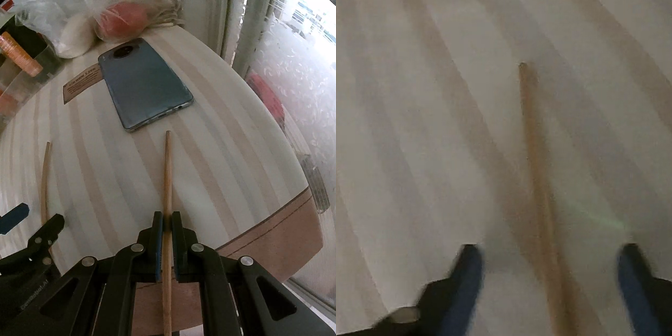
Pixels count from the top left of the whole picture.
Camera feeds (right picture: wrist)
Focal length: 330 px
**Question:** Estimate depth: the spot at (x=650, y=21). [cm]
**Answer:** Approx. 14.7 centimeters.

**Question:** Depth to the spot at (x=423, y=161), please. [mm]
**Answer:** Approx. 151 millimeters.

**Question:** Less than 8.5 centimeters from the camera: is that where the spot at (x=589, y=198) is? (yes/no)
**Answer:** No.

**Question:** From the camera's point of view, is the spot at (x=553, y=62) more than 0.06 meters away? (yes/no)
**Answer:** Yes.

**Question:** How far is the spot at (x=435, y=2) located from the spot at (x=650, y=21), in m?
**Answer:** Approx. 0.119 meters.

